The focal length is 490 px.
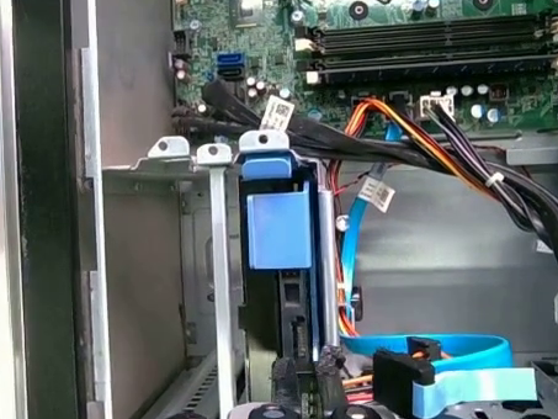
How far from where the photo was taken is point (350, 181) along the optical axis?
0.28 metres

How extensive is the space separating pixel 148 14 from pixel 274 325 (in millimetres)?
196

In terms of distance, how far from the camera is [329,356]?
17.0 centimetres

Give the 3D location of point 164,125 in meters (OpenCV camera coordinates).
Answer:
(-0.069, -0.051, 0.291)

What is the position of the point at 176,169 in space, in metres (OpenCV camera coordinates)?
(-0.044, -0.017, 0.210)

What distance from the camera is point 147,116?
0.875ft

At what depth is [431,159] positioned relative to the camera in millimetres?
250

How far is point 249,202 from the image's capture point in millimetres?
170

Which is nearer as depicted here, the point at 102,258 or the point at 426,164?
the point at 102,258

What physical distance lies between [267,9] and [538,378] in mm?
275

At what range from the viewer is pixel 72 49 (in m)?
0.16

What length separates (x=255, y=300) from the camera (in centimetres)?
17.5

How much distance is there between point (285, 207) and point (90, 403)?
9.4 centimetres

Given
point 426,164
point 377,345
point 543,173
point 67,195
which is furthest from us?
point 543,173

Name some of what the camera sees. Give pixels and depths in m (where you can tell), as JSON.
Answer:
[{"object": "disk", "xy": [279, 258], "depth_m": 0.169}, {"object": "drive cage", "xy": [206, 258]}]

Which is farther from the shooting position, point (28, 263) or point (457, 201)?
point (457, 201)

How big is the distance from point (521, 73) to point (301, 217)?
0.665ft

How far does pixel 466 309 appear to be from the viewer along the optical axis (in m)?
0.31
